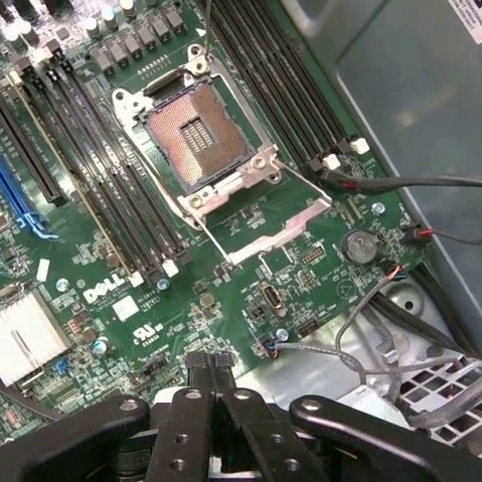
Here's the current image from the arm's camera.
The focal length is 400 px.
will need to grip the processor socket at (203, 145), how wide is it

About 4.7 cm.

